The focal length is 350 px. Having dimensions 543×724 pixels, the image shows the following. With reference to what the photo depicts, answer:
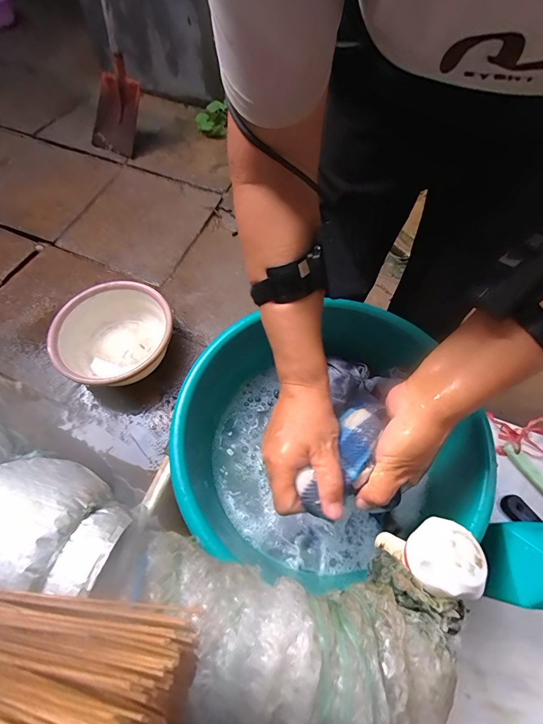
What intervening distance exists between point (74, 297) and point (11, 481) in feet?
3.44

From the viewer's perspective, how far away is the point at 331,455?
0.32 m

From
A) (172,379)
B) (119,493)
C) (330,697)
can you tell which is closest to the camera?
(330,697)

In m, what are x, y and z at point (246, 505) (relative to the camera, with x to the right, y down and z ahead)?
(-0.032, 0.186, 0.451)

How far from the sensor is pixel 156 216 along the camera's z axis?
4.820 feet

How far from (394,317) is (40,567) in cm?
46.5

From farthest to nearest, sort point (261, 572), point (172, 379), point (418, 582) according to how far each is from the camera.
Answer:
point (172, 379) > point (261, 572) > point (418, 582)

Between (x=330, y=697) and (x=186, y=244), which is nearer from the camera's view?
(x=330, y=697)

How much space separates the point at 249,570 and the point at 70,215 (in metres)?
1.69

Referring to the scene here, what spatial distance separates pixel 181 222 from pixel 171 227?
47mm

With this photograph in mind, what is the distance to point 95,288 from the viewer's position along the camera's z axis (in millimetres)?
1121

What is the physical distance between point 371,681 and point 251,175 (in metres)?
0.36

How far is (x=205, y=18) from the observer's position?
5.295ft

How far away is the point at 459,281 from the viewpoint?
485 millimetres

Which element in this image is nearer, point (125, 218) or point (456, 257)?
point (456, 257)

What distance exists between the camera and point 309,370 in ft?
1.12

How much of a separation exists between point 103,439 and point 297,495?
33.53 inches

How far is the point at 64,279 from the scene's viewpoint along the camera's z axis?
1280mm

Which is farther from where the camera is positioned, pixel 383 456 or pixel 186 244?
pixel 186 244

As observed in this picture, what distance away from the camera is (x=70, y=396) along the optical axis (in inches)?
41.78

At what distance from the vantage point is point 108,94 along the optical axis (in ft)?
5.29

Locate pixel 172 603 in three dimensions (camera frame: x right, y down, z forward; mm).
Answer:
(-52, 126, 182)

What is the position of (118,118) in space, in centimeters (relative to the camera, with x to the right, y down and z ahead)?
(-70.6, -112.3, 160.7)
